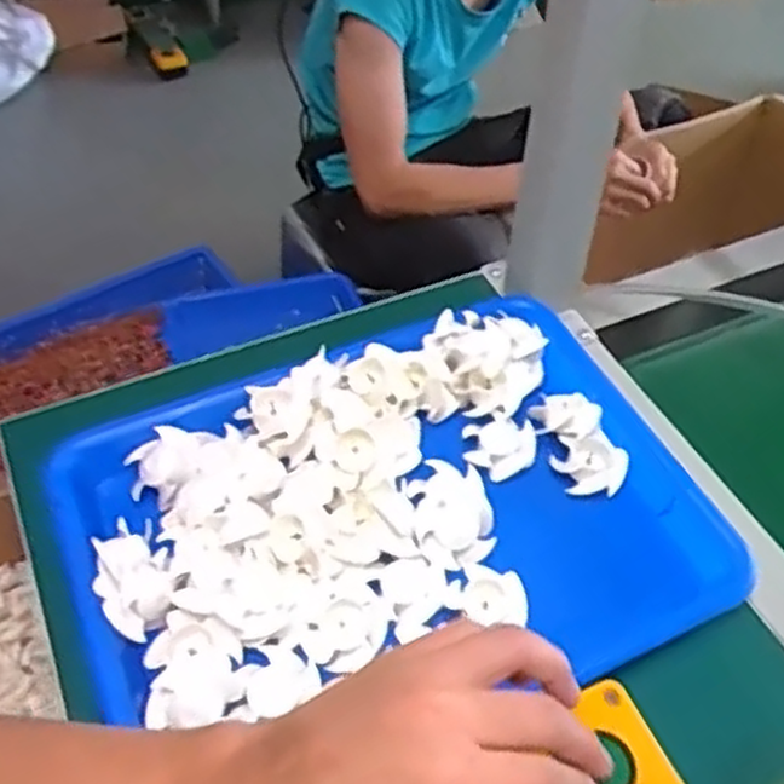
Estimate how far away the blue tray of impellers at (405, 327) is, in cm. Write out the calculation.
Edge pixels: (67, 713), (735, 532)
Actual size ≈ 39.3 cm
Size in pixels = √((735 - 67)² + (713 - 532)²) = 692 px
Focal length ≈ 900 px
Distance = focal length × actual size / size in pixels = 900 × 39.3 / 692 = 51.1 cm
